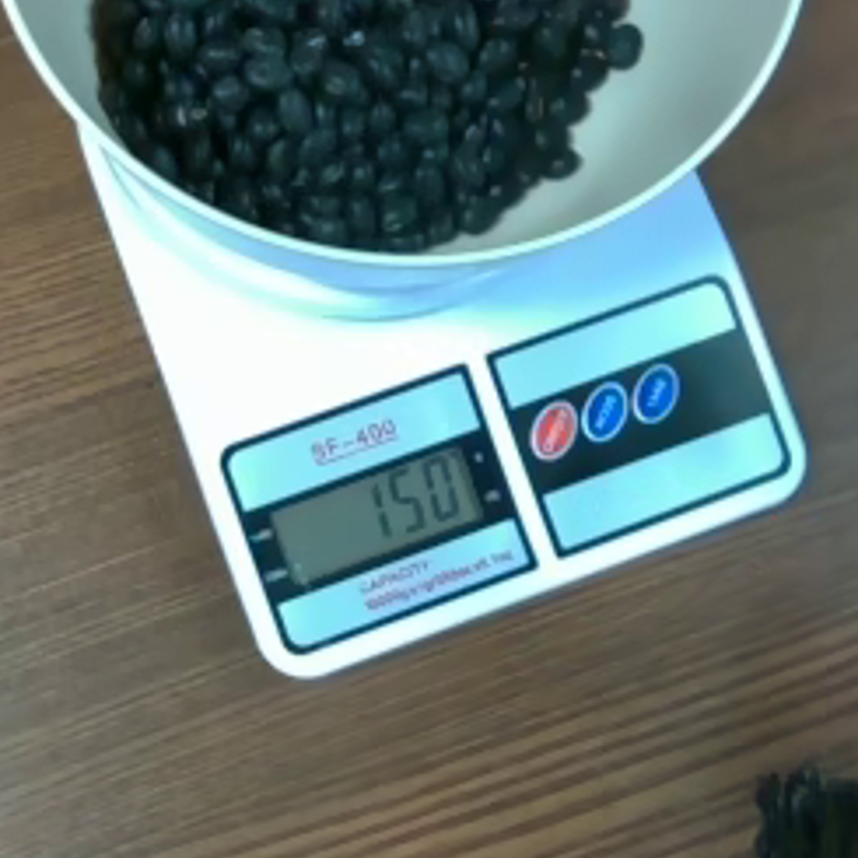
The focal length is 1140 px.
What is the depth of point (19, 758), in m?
0.294
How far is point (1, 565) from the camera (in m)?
0.303
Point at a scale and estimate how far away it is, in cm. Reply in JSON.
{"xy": [457, 453], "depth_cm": 29.1}
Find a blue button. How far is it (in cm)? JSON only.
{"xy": [660, 386], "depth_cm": 29.5}
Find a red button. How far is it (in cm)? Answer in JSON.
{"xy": [558, 421], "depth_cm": 29.3}
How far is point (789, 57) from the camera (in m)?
0.334
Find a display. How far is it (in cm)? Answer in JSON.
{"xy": [341, 530], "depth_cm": 28.9}
